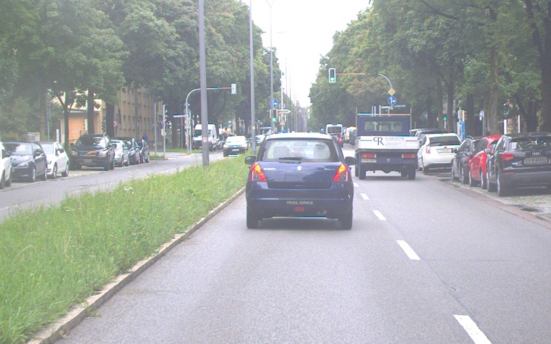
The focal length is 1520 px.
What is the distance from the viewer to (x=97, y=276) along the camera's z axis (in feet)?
43.3

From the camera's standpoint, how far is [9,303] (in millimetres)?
10411

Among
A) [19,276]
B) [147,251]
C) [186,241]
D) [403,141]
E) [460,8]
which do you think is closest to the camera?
[19,276]

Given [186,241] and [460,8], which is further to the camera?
[460,8]

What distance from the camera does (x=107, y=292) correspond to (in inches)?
526

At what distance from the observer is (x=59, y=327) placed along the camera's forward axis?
34.9ft

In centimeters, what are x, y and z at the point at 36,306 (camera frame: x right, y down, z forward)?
(-162, 90, 1036)

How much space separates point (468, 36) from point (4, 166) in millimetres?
25211

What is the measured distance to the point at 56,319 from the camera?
10813mm

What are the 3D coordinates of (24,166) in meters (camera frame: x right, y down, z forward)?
(-8.38, -0.18, 50.97)

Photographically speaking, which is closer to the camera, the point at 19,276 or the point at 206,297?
the point at 19,276

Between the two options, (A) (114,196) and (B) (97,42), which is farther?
(B) (97,42)

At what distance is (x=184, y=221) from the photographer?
20786mm

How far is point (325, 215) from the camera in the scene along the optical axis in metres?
23.3

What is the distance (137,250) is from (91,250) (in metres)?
0.86

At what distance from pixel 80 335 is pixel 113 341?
0.88 feet

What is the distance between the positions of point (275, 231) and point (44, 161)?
3223cm

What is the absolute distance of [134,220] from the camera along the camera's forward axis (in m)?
17.2

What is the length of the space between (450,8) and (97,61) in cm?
1965

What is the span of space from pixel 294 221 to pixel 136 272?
8.25 meters

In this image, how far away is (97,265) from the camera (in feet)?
44.4

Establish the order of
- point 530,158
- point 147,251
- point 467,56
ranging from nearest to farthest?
point 147,251
point 530,158
point 467,56

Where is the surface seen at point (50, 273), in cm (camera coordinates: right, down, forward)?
(-175, 78, 1185)
